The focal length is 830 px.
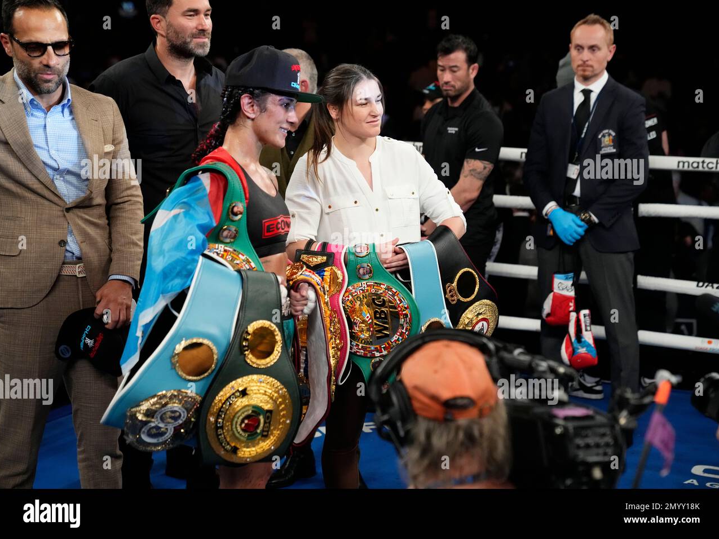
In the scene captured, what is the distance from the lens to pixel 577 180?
3878 millimetres

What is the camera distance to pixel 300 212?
286cm

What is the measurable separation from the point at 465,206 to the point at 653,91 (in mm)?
3419

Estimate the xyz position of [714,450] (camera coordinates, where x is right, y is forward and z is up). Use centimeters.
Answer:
(159, 370, -81)

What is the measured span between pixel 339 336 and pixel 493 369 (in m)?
1.01

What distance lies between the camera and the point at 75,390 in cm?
272

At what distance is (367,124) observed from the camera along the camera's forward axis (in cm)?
282

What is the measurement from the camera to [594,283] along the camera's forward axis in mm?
3880

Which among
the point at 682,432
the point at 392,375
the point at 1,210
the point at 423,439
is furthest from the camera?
the point at 682,432

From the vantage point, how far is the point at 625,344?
12.6 ft

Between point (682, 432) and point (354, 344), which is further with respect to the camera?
point (682, 432)

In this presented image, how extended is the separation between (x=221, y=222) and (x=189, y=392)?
502mm

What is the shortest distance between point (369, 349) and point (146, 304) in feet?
2.60

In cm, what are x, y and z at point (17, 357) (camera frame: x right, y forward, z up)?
(-110, 265, -28)

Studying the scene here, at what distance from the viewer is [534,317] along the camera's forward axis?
5083 mm

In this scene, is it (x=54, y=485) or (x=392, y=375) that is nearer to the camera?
(x=392, y=375)

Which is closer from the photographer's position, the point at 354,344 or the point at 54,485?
the point at 354,344

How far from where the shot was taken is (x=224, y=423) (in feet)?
7.23

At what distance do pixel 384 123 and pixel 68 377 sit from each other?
4.46 m

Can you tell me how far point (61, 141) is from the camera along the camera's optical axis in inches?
106

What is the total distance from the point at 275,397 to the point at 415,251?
0.76 m

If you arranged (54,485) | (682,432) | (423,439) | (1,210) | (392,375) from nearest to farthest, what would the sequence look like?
1. (423,439)
2. (392,375)
3. (1,210)
4. (54,485)
5. (682,432)

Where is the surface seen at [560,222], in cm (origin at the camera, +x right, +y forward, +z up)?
(93, 383, 22)
